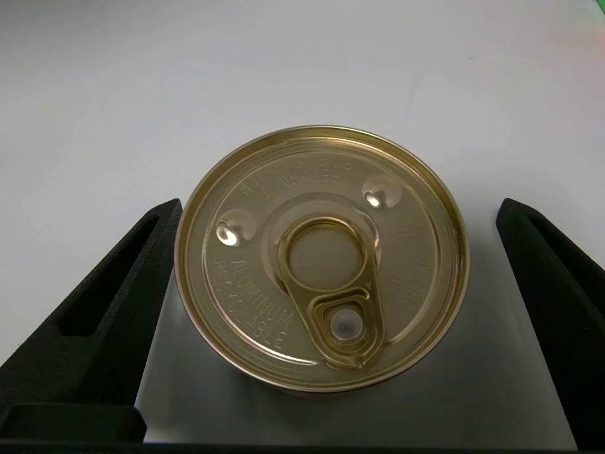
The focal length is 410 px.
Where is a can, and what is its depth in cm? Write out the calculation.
Location: (321, 248)
Opposite edges: (175, 267), (468, 250)
Apparent span = sqrt((468 - 175)^2 + (267 - 250)^2) = 293 px
Real span ≈ 6.9 cm
Depth = focal length * real span / apparent span = 410 * 6.9 / 293 = 9.7 cm
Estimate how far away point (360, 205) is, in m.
0.102
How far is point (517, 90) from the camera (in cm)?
17.4
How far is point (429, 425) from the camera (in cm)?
11.7
